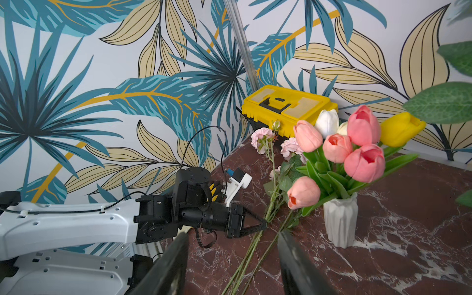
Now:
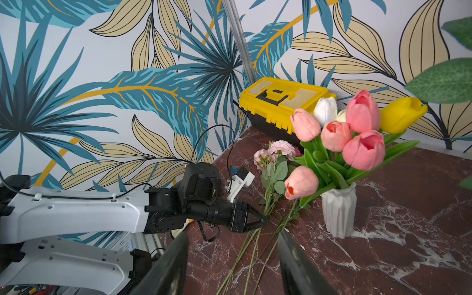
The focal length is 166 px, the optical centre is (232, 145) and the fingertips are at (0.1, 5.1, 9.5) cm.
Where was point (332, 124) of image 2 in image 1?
[333, 137]
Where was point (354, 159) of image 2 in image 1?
[354, 171]
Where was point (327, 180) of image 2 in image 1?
[329, 190]
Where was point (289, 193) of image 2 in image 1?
[291, 203]
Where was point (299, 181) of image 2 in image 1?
[301, 192]
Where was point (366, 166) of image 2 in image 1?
[367, 178]
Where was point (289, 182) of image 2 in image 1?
[292, 192]
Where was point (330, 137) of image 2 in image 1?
[331, 149]
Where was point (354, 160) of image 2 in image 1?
[355, 172]
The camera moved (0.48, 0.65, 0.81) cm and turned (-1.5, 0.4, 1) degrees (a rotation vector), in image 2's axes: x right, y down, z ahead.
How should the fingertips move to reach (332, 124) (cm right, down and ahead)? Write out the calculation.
Same point in image 1: (333, 137)
Lens distortion: small
Without the rotation = (333, 137) rotated by (1.5, -0.4, -1) degrees = (331, 131)
Parallax in y = 131 − 124 = 7 px, too small to triangulate
Estimated depth ≈ 20.3 cm
Right of the camera ≈ 12.3 cm
Down from the camera ≈ -2.4 cm
From the fingertips = (right, down, depth) − fingertips = (12.3, -2.4, 20.3) − (0.1, 5.1, 9.5) = (12.2, -7.5, 10.8) cm
Would the fingertips close on that exact spot? no
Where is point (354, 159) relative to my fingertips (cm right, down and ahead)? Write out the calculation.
Same point in image 1: (354, 171)
Lens distortion: small
Without the rotation = (354, 171) rotated by (1.5, -0.4, -1) degrees = (352, 164)
Parallax in y = 164 − 159 = 5 px, too small to triangulate
Estimated depth ≈ 18.7 cm
Right of the camera = (x − centre x) × depth / focal length = (354 − 232) × 18.7 / 166 = 13.7 cm
Down from the camera = (y − centre y) × depth / focal length = (159 − 145) × 18.7 / 166 = 1.6 cm
From the fingertips = (right, down, depth) − fingertips = (13.7, 1.6, 18.7) − (0.1, 5.1, 9.5) = (13.6, -3.5, 9.2) cm
Would the fingertips close on that exact spot? no
